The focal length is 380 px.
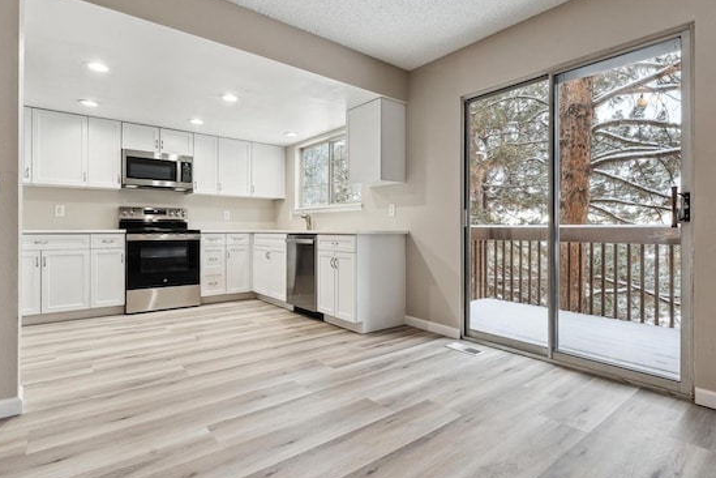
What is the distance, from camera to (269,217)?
19.8ft

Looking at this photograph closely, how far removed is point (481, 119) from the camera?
11.5 ft

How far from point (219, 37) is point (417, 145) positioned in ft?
6.29

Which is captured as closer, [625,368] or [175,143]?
[625,368]

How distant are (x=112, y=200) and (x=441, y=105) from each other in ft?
13.2

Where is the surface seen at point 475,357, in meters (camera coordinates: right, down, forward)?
(0.85, 0.86, 2.80)

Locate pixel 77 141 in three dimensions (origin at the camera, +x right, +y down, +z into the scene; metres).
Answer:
(-3.12, -1.08, 4.27)

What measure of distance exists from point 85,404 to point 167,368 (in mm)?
543

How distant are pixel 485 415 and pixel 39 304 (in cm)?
415

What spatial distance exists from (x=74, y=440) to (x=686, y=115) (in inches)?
135

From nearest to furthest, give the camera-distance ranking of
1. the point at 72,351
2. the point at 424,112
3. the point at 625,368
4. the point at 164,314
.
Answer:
the point at 625,368 < the point at 72,351 < the point at 424,112 < the point at 164,314

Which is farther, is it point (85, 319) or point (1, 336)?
point (85, 319)

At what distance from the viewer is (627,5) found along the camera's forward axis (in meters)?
2.27

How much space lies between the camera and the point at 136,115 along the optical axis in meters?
4.31

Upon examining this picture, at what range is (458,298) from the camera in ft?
10.8

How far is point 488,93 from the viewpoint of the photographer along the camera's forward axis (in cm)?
309

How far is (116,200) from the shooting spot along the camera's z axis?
186 inches

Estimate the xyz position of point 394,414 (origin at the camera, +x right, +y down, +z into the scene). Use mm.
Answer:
(182, 867, 1913)

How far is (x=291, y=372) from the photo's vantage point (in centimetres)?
248

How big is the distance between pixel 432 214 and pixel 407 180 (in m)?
0.47

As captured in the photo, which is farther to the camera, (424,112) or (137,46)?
(424,112)

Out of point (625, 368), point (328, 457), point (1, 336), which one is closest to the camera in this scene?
point (328, 457)

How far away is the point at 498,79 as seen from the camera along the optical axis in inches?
117
